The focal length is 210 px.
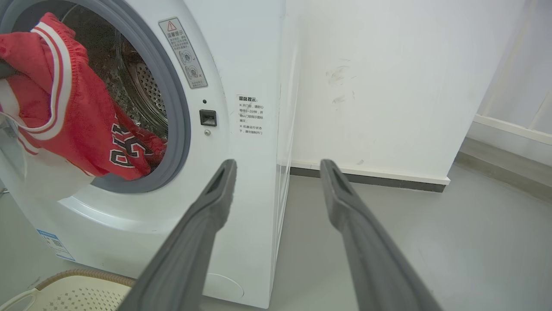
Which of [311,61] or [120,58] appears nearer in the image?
[120,58]

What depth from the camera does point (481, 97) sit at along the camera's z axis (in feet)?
2.402

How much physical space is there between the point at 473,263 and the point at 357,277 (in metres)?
0.874

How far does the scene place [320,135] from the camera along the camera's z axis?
0.912 metres

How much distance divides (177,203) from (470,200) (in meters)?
1.151

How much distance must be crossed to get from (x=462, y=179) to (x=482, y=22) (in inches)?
28.20

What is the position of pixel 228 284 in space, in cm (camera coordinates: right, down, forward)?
(-10.1, 28.7, 46.3)

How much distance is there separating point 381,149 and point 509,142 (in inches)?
36.82

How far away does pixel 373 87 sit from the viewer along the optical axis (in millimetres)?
789

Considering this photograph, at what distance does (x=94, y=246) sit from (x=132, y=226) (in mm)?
167

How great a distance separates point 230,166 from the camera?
0.102m

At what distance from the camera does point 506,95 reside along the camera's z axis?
108.2 centimetres

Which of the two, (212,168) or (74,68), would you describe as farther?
(212,168)

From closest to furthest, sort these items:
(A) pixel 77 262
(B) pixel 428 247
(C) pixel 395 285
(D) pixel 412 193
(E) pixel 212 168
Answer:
(C) pixel 395 285, (E) pixel 212 168, (A) pixel 77 262, (B) pixel 428 247, (D) pixel 412 193

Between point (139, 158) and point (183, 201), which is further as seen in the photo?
point (183, 201)

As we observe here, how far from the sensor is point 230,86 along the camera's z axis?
24.7 cm

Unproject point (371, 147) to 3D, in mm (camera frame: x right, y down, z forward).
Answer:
(410, -29, 888)

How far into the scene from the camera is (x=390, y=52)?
72.6cm

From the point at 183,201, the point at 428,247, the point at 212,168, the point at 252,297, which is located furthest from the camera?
the point at 428,247

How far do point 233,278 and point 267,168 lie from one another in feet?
0.982

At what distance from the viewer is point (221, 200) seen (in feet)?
0.280

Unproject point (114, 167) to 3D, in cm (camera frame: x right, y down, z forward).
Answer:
(-23.2, 2.0, 30.2)

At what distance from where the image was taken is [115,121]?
29.6 centimetres
